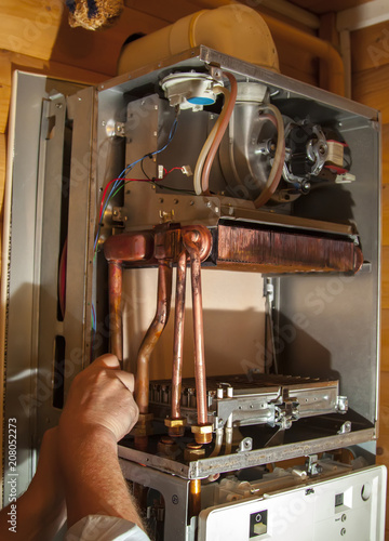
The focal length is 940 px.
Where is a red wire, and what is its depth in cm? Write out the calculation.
Pixel: (128, 180)
Endpoints: (102, 199), (182, 168)
Apparent size = √((182 - 102)² + (199 - 168)²) = 86 px
True size ≈ 11.6 cm
Depth = focal length × true size / apparent size = 940 × 11.6 / 86 = 126.8 cm
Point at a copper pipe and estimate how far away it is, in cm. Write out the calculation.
Pixel: (198, 327)
Endpoints: (191, 232), (202, 422)
Apparent size = √((202 - 191)² + (422 - 232)²) = 190 px
True size ≈ 22.8 cm
Depth = focal length × true size / apparent size = 940 × 22.8 / 190 = 112.8 cm
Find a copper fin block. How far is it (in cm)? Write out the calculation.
Pixel: (284, 251)
Endpoints: (217, 246), (362, 258)
Apparent size = √((362 - 217)² + (258 - 246)²) = 145 px
True size ≈ 19.3 cm
Depth = focal length × true size / apparent size = 940 × 19.3 / 145 = 125.1 cm
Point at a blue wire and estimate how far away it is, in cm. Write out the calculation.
Pixel: (128, 170)
Endpoints: (93, 251), (176, 117)
Apparent size = √((176 - 93)² + (251 - 117)²) = 158 px
True size ≈ 21.5 cm
Depth = focal length × true size / apparent size = 940 × 21.5 / 158 = 127.9 cm
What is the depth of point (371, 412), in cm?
138.5
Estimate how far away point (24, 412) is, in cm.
129.2
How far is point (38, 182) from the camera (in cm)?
131.5
